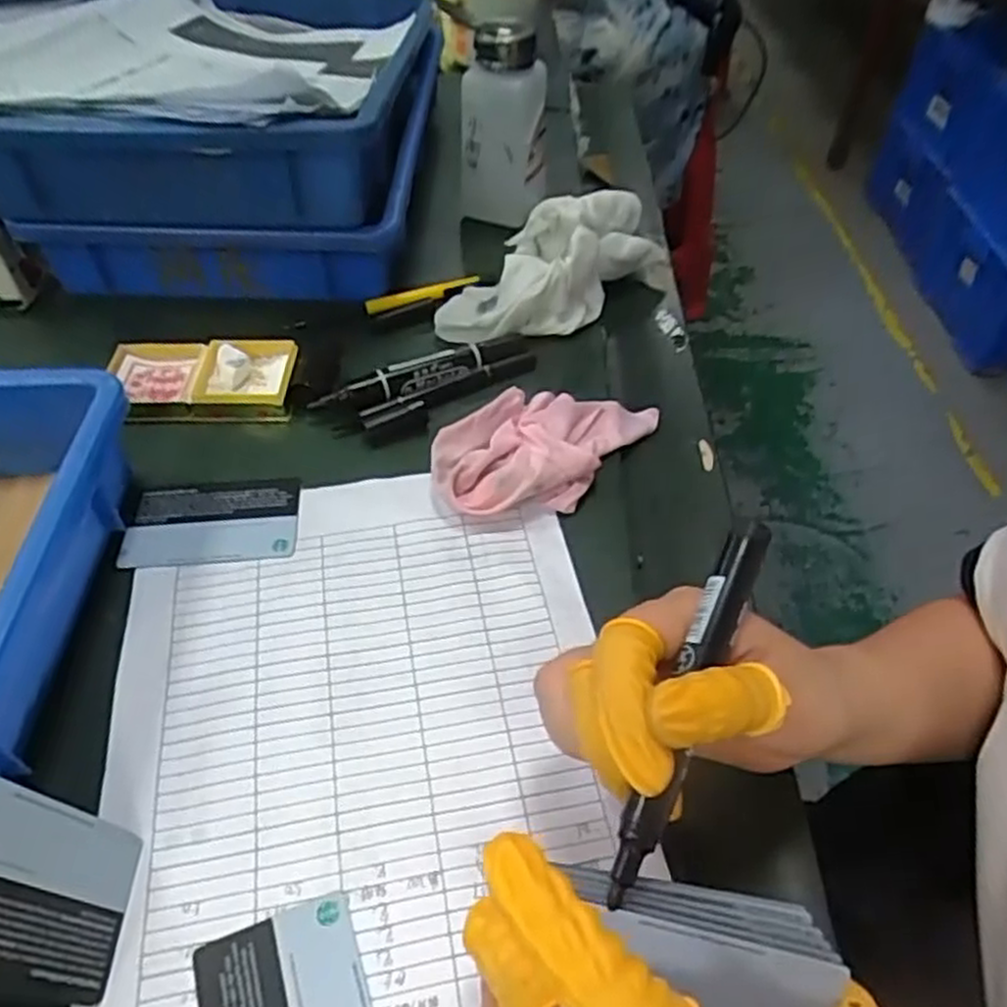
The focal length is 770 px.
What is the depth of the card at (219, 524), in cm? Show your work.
Edge pixels: (125, 530), (298, 518)
Physical size across the line of sight ≈ 8.9 cm
Apparent size = √((298 − 125)² + (530 − 518)²) = 173 px
Distance from the camera = focal length × physical size / apparent size = 770 × 8.9 / 173 = 39.6 cm
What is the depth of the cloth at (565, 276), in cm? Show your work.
Edge pixels: (437, 337), (647, 238)
Physical size across the line of sight ≈ 15.3 cm
Apparent size = √((647 − 437)² + (337 − 238)²) = 232 px
Distance from the camera = focal length × physical size / apparent size = 770 × 15.3 / 232 = 50.8 cm
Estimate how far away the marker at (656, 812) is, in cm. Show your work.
Edge pixels: (753, 521), (609, 910)
Physical size across the line of sight ≈ 12.8 cm
Apparent size = √((753 − 609)² + (910 − 521)²) = 415 px
Distance from the camera = focal length × physical size / apparent size = 770 × 12.8 / 415 = 23.7 cm
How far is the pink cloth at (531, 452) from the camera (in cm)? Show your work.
Edge pixels: (431, 445), (657, 427)
Physical size across the line of sight ≈ 12.4 cm
Apparent size = √((657 − 431)² + (445 − 427)²) = 227 px
Distance from the camera = focal length × physical size / apparent size = 770 × 12.4 / 227 = 42.1 cm
